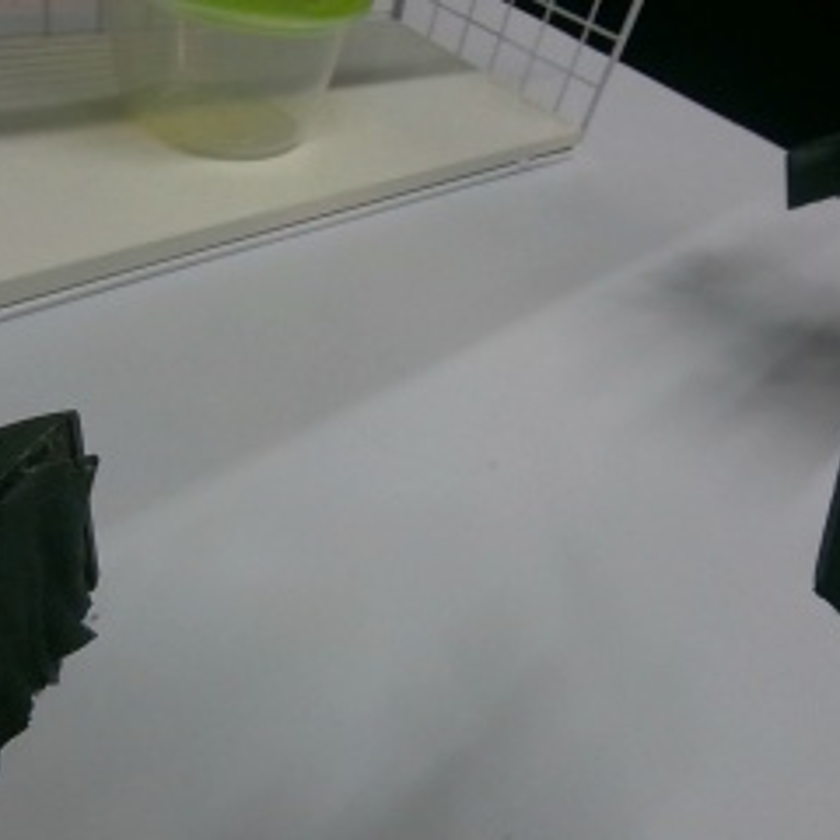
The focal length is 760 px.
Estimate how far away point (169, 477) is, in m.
0.204
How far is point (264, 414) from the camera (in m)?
0.229
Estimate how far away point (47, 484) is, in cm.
7.6
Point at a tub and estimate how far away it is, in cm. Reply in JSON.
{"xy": [229, 82], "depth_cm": 28.4}
